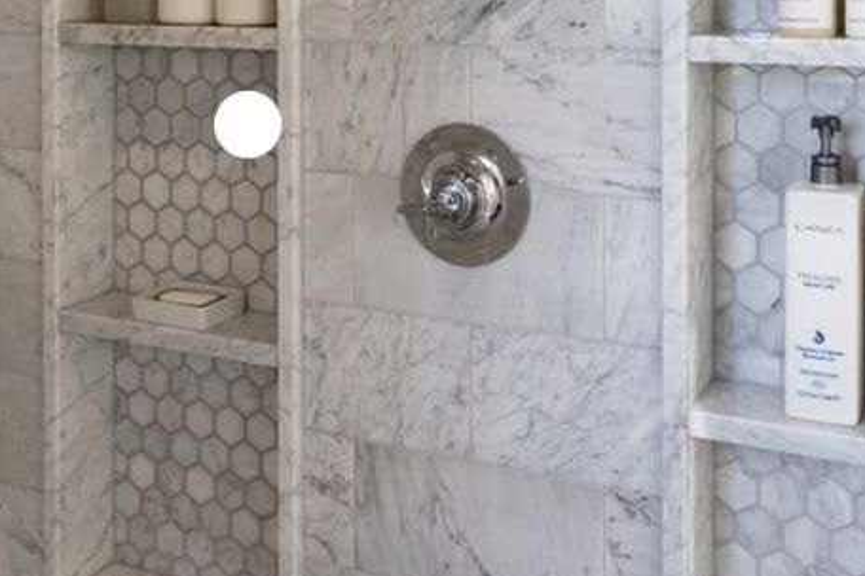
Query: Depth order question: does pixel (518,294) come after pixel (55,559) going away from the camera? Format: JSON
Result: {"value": false}
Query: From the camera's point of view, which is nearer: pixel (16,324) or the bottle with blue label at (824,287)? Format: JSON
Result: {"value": "bottle with blue label at (824,287)"}
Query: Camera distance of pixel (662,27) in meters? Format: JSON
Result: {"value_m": 1.50}
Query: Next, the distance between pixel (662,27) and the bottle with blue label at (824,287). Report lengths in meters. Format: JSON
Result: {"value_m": 0.29}
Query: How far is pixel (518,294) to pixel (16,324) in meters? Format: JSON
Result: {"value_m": 0.74}
